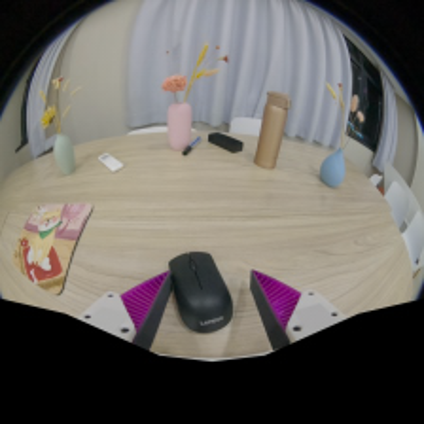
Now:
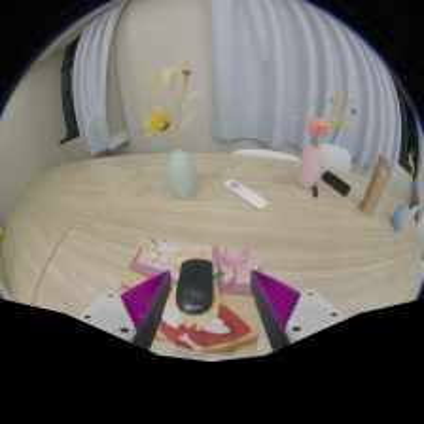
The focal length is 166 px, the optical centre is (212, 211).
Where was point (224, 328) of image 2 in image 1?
[48, 266]
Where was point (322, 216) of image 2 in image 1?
[183, 170]
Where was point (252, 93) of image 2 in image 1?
[162, 80]
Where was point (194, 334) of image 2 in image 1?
[35, 269]
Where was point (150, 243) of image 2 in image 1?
[36, 209]
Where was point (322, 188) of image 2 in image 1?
[203, 148]
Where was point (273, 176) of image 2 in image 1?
[149, 145]
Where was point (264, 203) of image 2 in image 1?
[118, 166]
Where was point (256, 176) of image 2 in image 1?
[132, 148]
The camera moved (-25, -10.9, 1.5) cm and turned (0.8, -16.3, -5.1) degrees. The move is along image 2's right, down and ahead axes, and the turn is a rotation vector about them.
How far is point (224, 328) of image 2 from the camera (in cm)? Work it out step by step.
In image 1: (48, 266)
Lens distortion: too large to triangulate
Depth: about 20.9 cm
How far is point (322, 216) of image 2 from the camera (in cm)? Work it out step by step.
In image 1: (183, 170)
Lens distortion: too large to triangulate
Depth: about 37.9 cm
